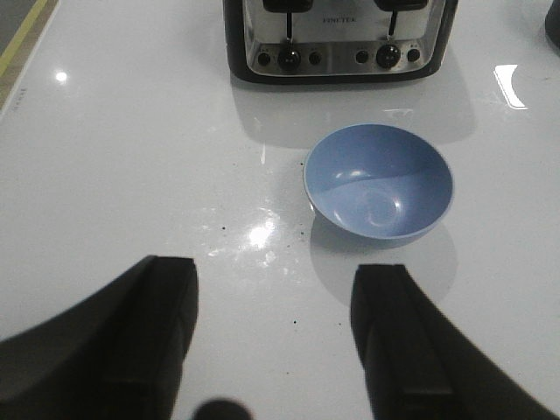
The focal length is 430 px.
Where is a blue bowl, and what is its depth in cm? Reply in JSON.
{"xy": [376, 179], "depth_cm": 45.0}
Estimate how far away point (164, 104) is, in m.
0.54
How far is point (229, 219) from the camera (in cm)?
43.4
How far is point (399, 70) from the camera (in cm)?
51.4
